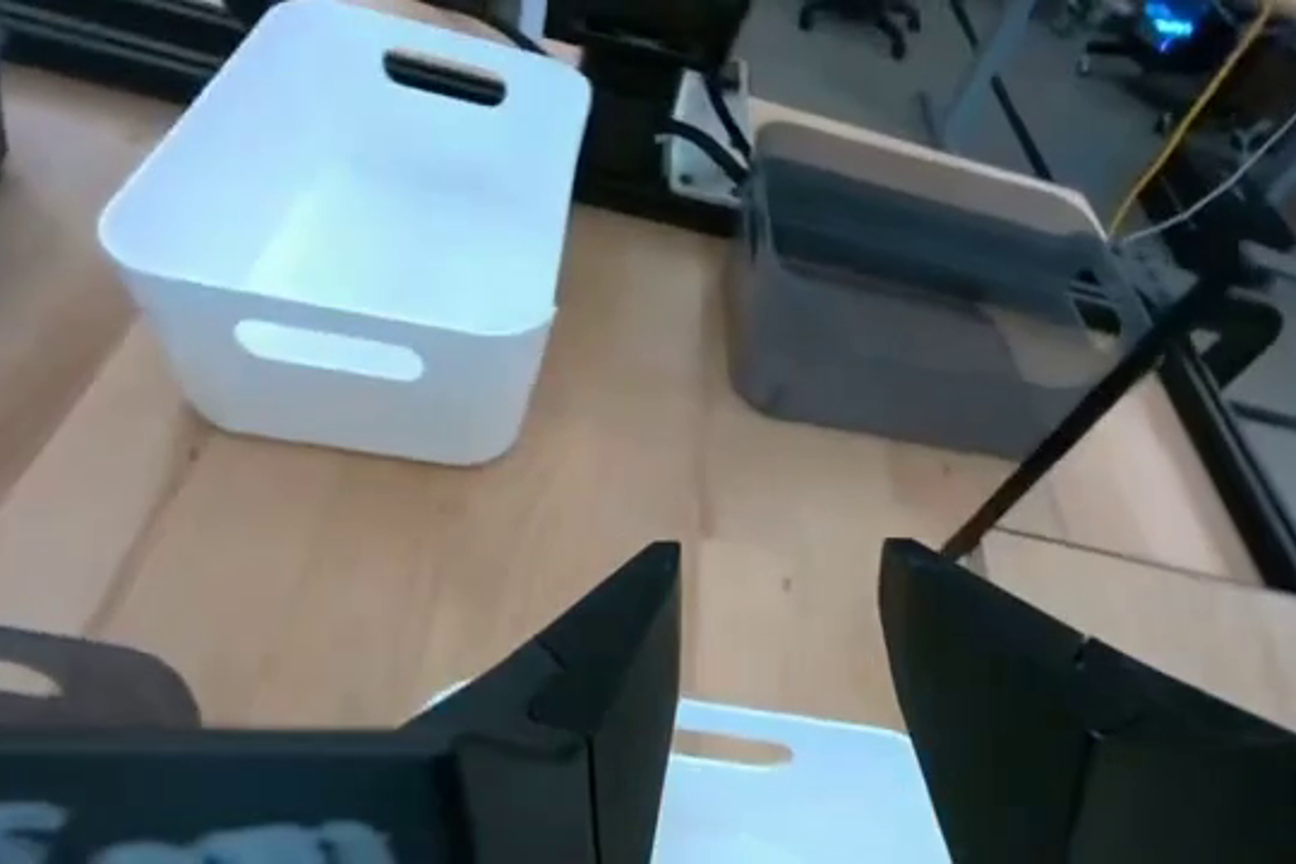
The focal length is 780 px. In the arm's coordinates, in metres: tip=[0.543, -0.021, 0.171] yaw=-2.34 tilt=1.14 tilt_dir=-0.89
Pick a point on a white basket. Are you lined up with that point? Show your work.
White basket: at (334, 224)
Going straight down, the gripper lands: below the image
Gap right in the image ~ -0.149 m
Gap up in the image ~ 0.251 m
Image right, in the arm's axes = (cos(yaw), sin(yaw)) = (cos(-2.34), sin(-2.34)) = (-0.696, -0.718)
Image up, in the arm's axes = (-sin(yaw), cos(yaw)) = (0.718, -0.696)
Move = gap right * image right + gap up * image up = -0.149 * (-0.696, -0.718) + 0.251 * (0.718, -0.696) = (0.284, -0.068) m
Target = tip + move = (0.543, -0.021) + (0.284, -0.068) = (0.827, -0.089) m
Distance to move = sqrt(0.284**2 + (-0.068)**2) = 0.292 m
Lined up (within 0.02 m)? 0.292 >= 0.02, so no
